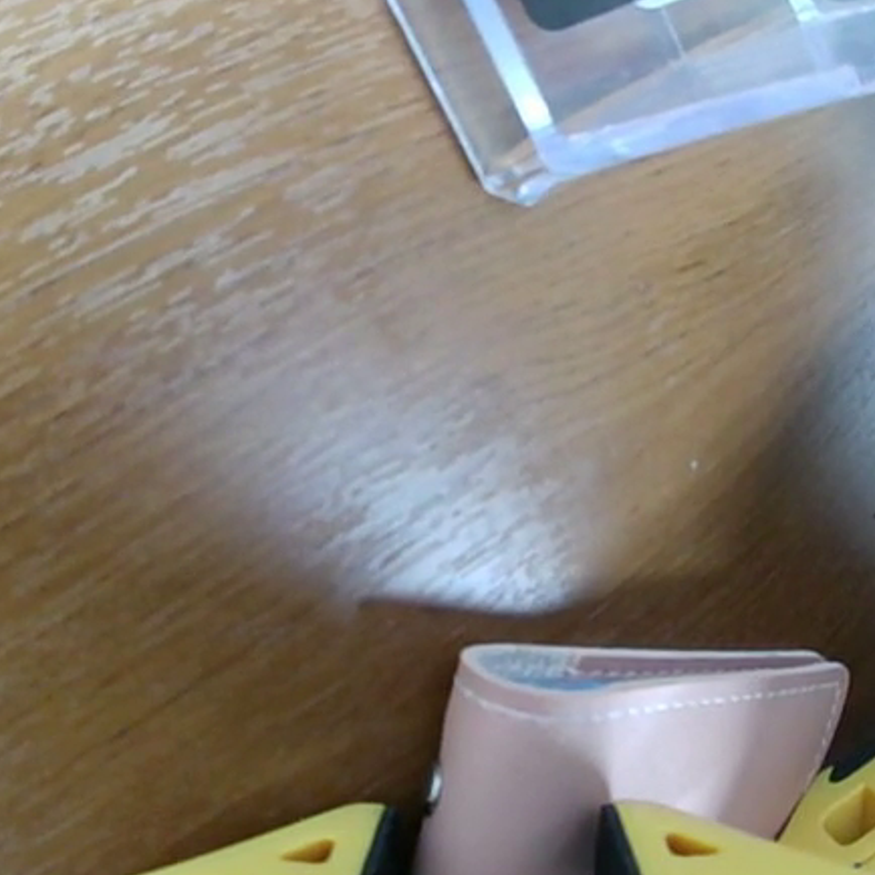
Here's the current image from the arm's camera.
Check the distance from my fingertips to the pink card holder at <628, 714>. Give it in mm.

The gap from the gripper tips to the pink card holder at <628, 714> is around 19 millimetres.

